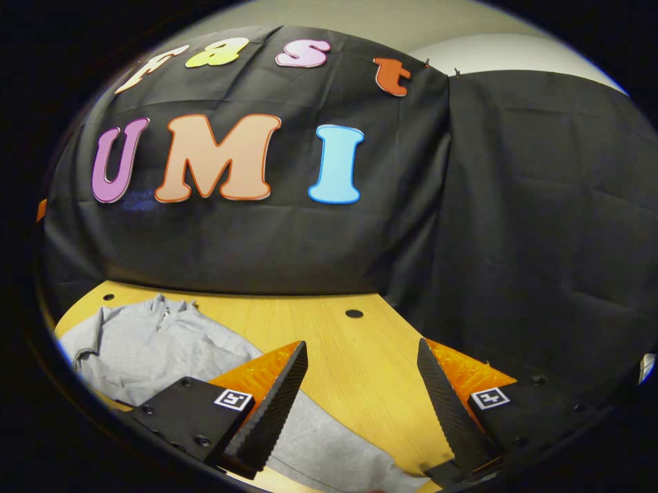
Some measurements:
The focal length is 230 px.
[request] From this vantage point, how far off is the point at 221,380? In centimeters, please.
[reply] 8.2 cm.
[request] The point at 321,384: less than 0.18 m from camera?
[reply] No.
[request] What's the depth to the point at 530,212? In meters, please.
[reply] 0.456 m.
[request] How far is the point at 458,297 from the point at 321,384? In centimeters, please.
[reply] 64.9 cm.
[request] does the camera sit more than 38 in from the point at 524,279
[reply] No.
